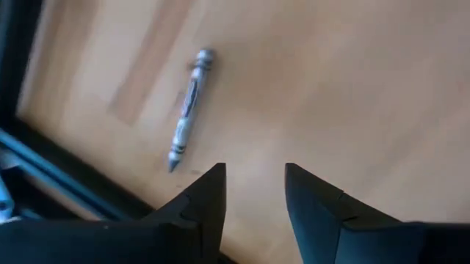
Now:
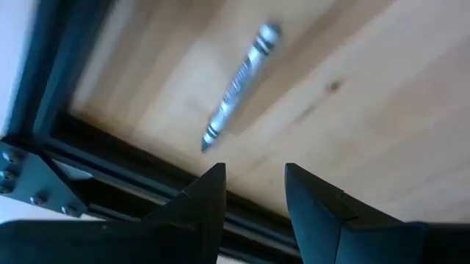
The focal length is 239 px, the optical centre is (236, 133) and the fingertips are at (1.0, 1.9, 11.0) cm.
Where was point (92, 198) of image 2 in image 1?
[20, 195]
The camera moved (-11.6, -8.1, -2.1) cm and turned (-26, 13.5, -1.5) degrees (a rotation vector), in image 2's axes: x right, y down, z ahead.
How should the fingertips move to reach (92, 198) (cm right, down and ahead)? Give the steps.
In image 1: (20, 195)
Lens distortion: small
Without the rotation = (20, 195) rotated by (26, -13.5, 1.5) degrees = (-109, 78)
Shift in x = -109 - 92 = -201 px
Pixels from centre = -109 - 236 = -345 px
Depth = (focal length × move right - pixels from centre × move ahead) / shift = (239 × (-11.6) - (-345) × (-2.1)) / (-201) = (-2772.4 - 724.5) / (-201) = -3496.9 / (-201) = 17.4 cm
Right of the camera = (x - centre x) × depth / focal length = (92 - 236) × 17.4 / 239 = -10.5 cm
Down from the camera = (y - centre y) × depth / focal length = (198 - 133) × 17.4 / 239 = 4.7 cm
Offset = (right, down, depth) - fingertips = (-10.5, 4.7, 17.4) - (1.0, 1.9, 11.0) = (-11.5, 2.8, 6.4) cm
If I closed now, would that point be between the fingertips? no
